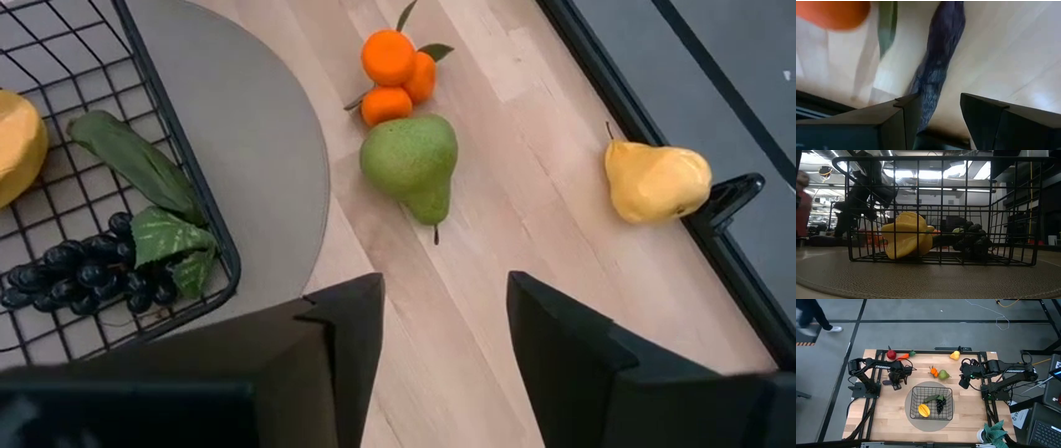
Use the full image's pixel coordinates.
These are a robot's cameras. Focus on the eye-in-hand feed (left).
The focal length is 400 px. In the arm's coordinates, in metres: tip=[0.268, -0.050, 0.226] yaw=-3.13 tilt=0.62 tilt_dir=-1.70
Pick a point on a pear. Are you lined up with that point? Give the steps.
Pear: at (410, 163)
Going straight down, the gripper lands at: (383, 316)
Offset right in the picture ≈ 0.014 m
Offset up in the picture ≈ 0.111 m
Picture right, in the arm's axes = (cos(yaw), sin(yaw)) = (cos(-3.13), sin(-3.13)) = (-1.000, -0.012)
Picture up, in the arm's axes = (-sin(yaw), cos(yaw)) = (0.012, -1.000)
Move = offset right * picture right + offset up * picture up = 0.014 * (-1.000, -0.012) + 0.111 * (0.012, -1.000) = (-0.013, -0.111) m
Goal = tip + move = (0.268, -0.050) + (-0.013, -0.111) = (0.255, -0.161) m
Length of the move = sqrt((-0.013)^2 + (-0.111)^2) = 0.112 m
Lined up (within 0.02 m)? 0.112 >= 0.02, so no
